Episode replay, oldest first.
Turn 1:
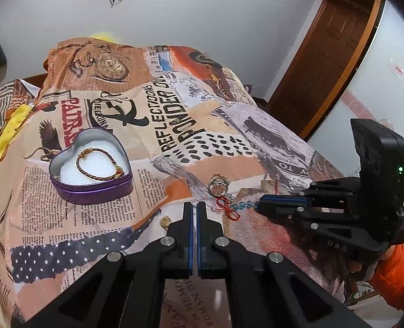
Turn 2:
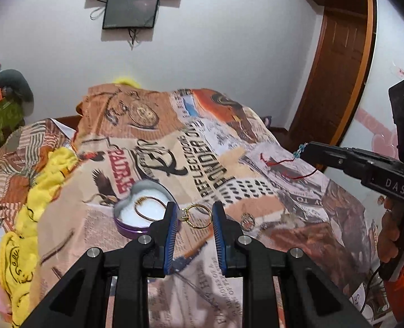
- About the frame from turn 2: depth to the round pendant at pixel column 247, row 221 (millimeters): 239
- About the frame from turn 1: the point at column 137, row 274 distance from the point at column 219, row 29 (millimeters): 1708
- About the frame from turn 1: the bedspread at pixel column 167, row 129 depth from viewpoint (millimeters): 281
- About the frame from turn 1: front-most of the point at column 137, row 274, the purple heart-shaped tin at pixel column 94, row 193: point at column 137, row 274
